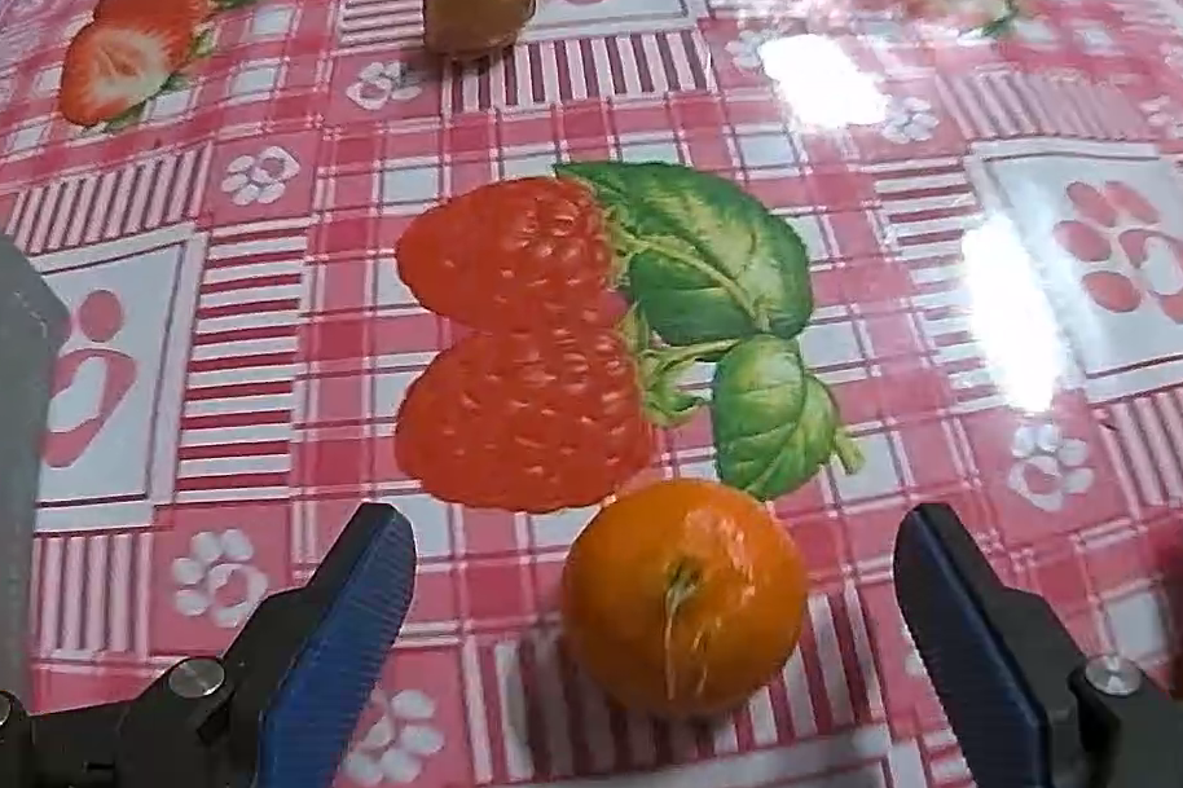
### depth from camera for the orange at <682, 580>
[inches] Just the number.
3.9

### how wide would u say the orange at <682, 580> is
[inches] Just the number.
1.3

